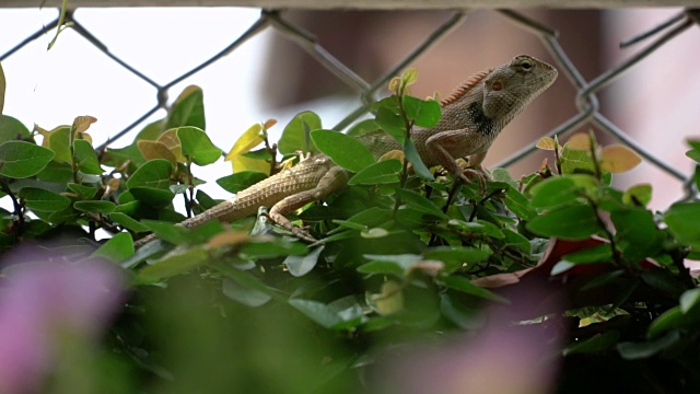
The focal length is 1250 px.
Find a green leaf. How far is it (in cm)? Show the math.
Location: (567, 222)
Opposite edges: (527, 226), (597, 220)
Size in pixels = √((597 − 527)² + (226 − 220)²) = 70 px
True size ≈ 2.4 cm
Depth = focal length × true size / size in pixels = 1250 × 2.4 / 70 = 42.9 cm
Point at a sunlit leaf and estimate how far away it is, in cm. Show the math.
Location: (342, 149)
Opposite edges: (312, 132), (373, 163)
Size in pixels = √((373 − 312)² + (163 − 132)²) = 68 px
True size ≈ 2.7 cm
Depth = focal length × true size / size in pixels = 1250 × 2.7 / 68 = 49.6 cm
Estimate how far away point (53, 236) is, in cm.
53.0
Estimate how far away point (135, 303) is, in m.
0.463
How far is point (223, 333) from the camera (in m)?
0.446
